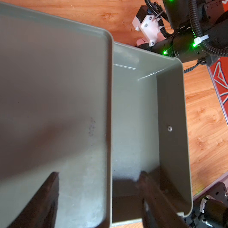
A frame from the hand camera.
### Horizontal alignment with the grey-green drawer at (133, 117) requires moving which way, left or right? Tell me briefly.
Pretty sure it's right.

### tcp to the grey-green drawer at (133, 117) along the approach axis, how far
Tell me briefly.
13.1 centimetres along the approach axis.

